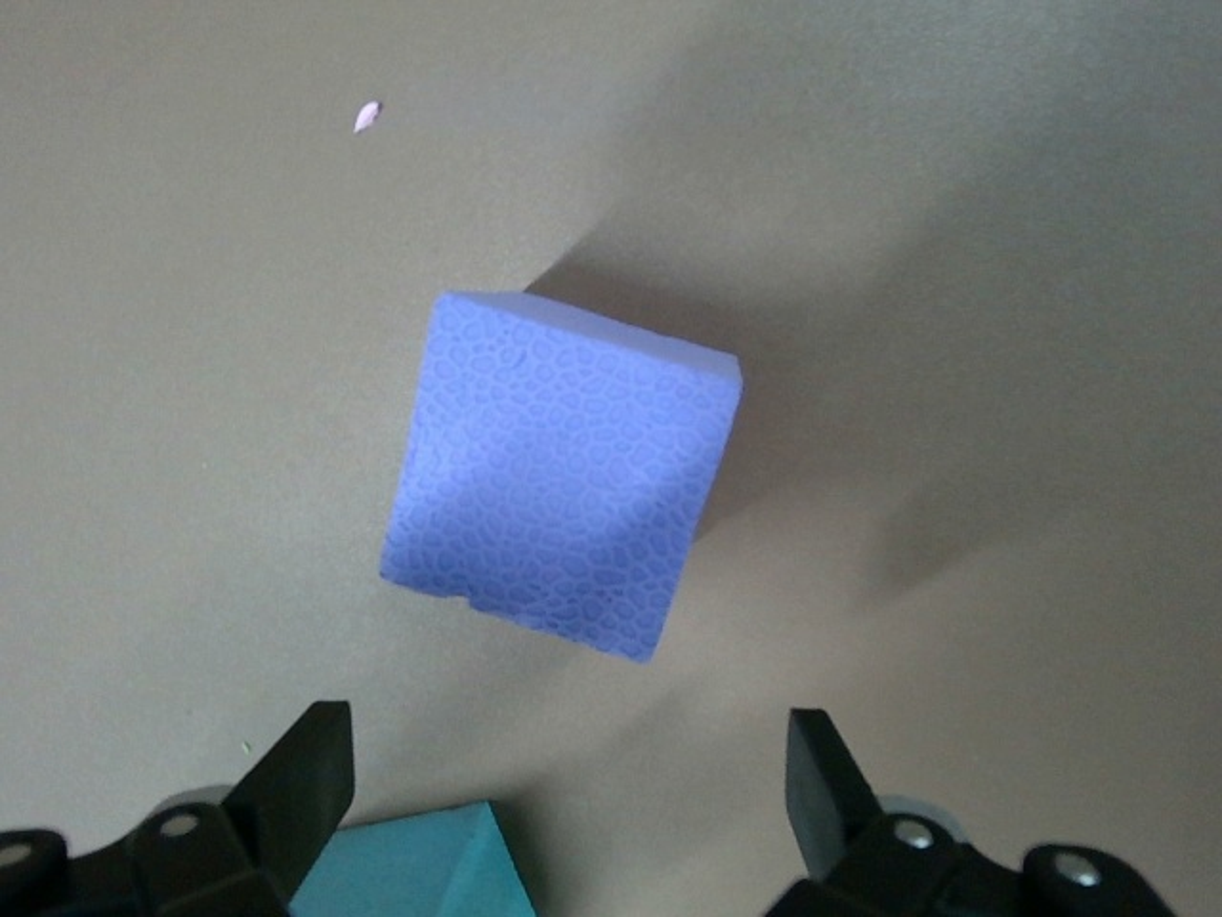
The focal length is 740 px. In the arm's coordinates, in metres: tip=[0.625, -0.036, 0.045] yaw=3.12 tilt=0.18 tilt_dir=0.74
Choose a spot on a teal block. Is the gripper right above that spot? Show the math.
Teal block: at (440, 864)
Going straight down, the gripper lands at: (605, 642)
Error right in the image ~ -0.047 m
Error up in the image ~ -0.060 m
Image right, in the arm's axes = (cos(yaw), sin(yaw)) = (cos(3.12), sin(3.12)) = (-1.000, 0.022)
Image up, in the arm's axes = (-sin(yaw), cos(yaw)) = (-0.022, -1.000)
Move = error right * image right + error up * image up = -0.047 * (-1.000, 0.022) + (-0.060) * (-0.022, -1.000) = (0.048, 0.059) m
New position = tip + move = (0.625, -0.036) + (0.048, 0.059) = (0.673, 0.023) m
Length of the move = sqrt(0.048**2 + 0.059**2) = 0.076 m
Lined up (within 0.02 m)? 0.076 >= 0.02, so no
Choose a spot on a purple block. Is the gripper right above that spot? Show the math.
Purple block: at (569, 428)
Going straight down, the gripper lands at: (605, 642)
Error right in the image ~ 0.003 m
Error up in the image ~ 0.073 m
Image right, in the arm's axes = (cos(yaw), sin(yaw)) = (cos(3.12), sin(3.12)) = (-1.000, 0.022)
Image up, in the arm's axes = (-sin(yaw), cos(yaw)) = (-0.022, -1.000)
Move = error right * image right + error up * image up = 0.003 * (-1.000, 0.022) + 0.073 * (-0.022, -1.000) = (-0.005, -0.073) m
New position = tip + move = (0.625, -0.036) + (-0.005, -0.073) = (0.620, -0.109) m
Length of the move = sqrt((-0.005)**2 + (-0.073)**2) = 0.073 m
Lined up (within 0.02 m)? 0.073 >= 0.02, so no
